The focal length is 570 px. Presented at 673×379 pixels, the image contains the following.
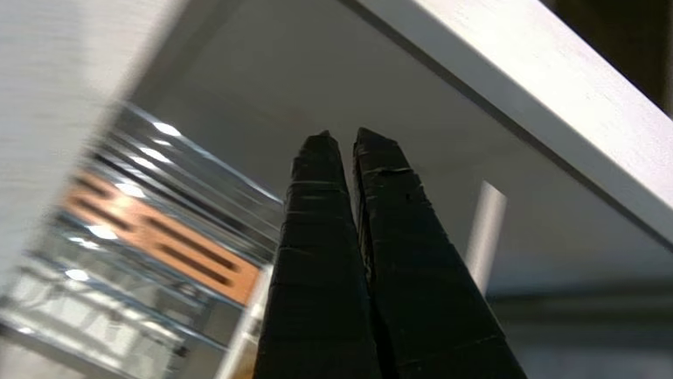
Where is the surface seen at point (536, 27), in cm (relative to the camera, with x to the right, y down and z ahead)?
(17.8, -14.6, 51.8)

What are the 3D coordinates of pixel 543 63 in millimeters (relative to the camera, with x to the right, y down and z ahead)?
(182, -112, 512)

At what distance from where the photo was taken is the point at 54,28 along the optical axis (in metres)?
0.292

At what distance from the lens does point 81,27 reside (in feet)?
0.983

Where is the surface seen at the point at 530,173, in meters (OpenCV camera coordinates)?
(0.204, -0.017, 0.615)

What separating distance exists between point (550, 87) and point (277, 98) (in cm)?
29.7

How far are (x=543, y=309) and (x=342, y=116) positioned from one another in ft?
1.732

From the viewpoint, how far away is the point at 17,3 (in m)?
0.284

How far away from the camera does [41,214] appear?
0.271 meters

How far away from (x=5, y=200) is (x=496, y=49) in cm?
38.5

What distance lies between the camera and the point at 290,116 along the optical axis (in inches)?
27.02

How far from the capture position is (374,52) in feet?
1.745

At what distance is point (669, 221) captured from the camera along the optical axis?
582 millimetres

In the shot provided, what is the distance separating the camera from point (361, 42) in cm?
52.7

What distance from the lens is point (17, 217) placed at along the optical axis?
0.871ft

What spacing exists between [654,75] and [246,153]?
526 mm

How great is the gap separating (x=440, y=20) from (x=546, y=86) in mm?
122
